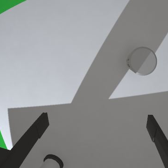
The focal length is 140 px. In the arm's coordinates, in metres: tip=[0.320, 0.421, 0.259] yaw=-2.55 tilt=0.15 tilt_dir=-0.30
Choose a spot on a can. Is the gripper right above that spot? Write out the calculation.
Can: pixel (142, 61)
Spot straight below the gripper: (113, 80)
Offset right in the image ≈ 0.071 m
Offset up in the image ≈ 0.061 m
Image right, in the arm's axes = (cos(yaw), sin(yaw)) = (cos(-2.55), sin(-2.55)) = (-0.830, -0.558)
Image up, in the arm's axes = (-sin(yaw), cos(yaw)) = (0.558, -0.830)
Move = offset right × image right + offset up × image up = 0.071 × (-0.830, -0.558) + 0.061 × (0.558, -0.830) = (-0.025, -0.090) m
Goal = tip + move = (0.320, 0.421) + (-0.025, -0.090) = (0.295, 0.331) m
Distance to move = √((-0.025)² + (-0.090)²) = 0.093 m
Lined up (within 0.02 m)? 0.093 ≥ 0.02, so no
